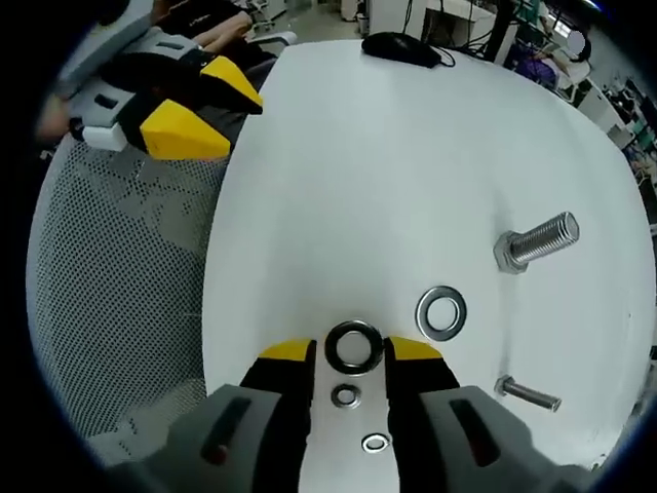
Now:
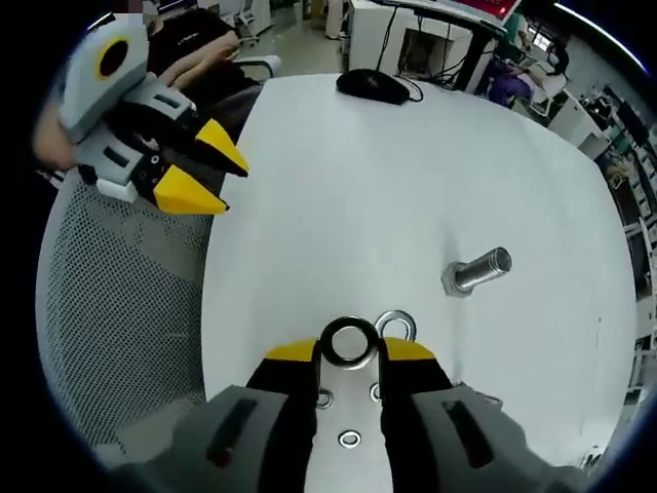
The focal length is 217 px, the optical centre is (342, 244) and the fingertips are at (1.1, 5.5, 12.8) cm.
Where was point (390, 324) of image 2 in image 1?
[437, 303]
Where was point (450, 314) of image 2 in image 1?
[502, 292]
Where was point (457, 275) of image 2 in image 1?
[512, 247]
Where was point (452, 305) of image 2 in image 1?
[504, 282]
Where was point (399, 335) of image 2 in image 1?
[446, 316]
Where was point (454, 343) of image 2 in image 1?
[504, 326]
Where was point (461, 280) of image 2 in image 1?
[517, 253]
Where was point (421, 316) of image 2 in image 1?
[470, 295]
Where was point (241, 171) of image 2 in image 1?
[255, 106]
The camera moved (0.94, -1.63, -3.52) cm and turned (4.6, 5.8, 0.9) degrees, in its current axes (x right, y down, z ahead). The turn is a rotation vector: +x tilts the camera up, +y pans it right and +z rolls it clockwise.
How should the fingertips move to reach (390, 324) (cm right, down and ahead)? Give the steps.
Match in image 1: (437, 303)
Lens distortion: too large to triangulate
Depth by eye ~ 16.5 cm
Right of the camera ~ 4.0 cm
Down from the camera ~ 6.6 cm
Offset = (right, down, depth) - fingertips = (4.0, 6.6, 16.5) - (1.1, 5.5, 12.8) = (2.9, 1.1, 3.7) cm
Between the fingers? no
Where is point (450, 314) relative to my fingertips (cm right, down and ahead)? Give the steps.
Match in image 1: (502, 292)
Lens distortion: too large to triangulate
Depth by eye ~ 16.8 cm
Right of the camera ~ 9.6 cm
Down from the camera ~ 6.3 cm
Offset = (right, down, depth) - fingertips = (9.6, 6.3, 16.8) - (1.1, 5.5, 12.8) = (8.5, 0.8, 4.0) cm
Between the fingers? no
